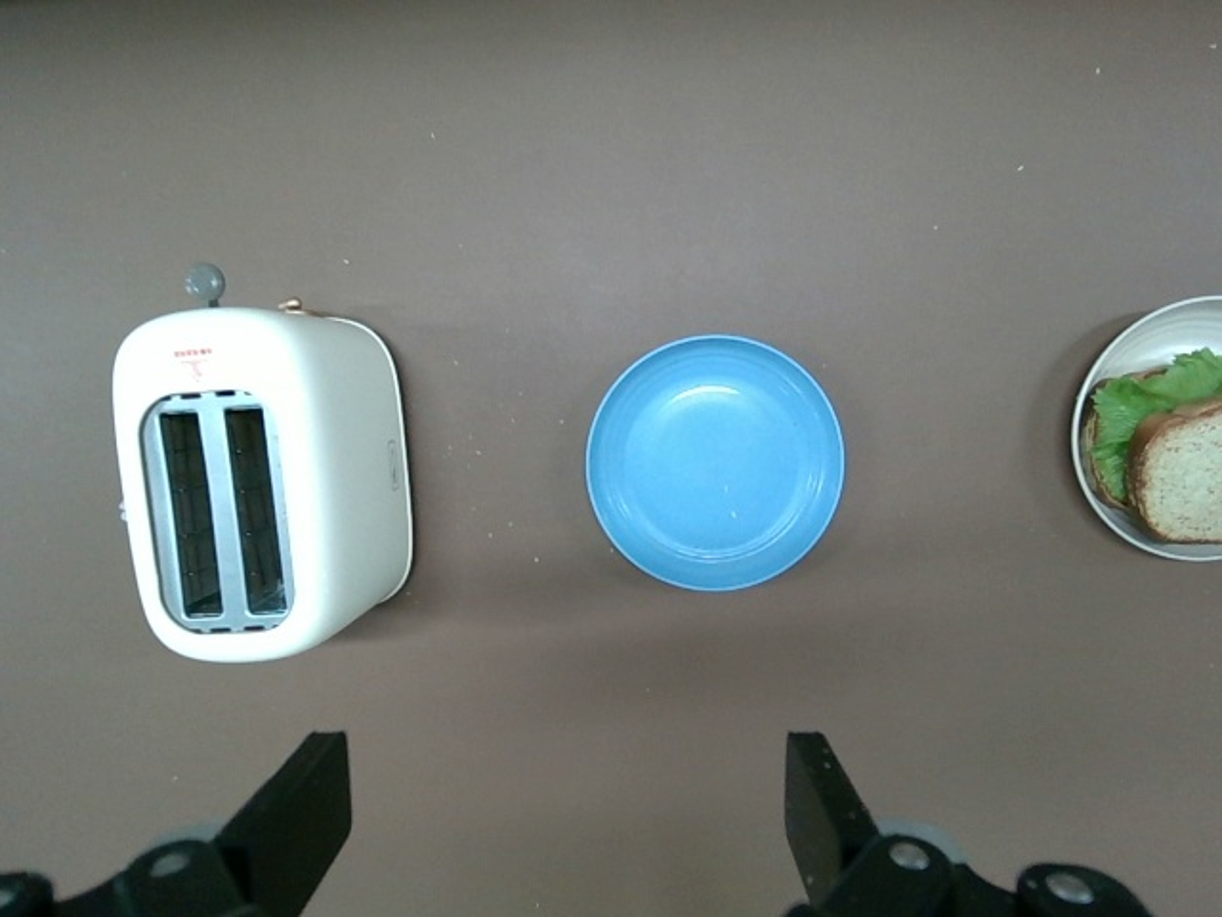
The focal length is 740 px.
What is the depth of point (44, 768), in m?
0.655
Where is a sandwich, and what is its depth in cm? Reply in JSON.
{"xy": [1152, 425], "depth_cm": 52.2}
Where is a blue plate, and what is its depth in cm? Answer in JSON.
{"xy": [715, 453], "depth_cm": 58.8}
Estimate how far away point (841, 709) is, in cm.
61.1
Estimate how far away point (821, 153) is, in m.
0.565
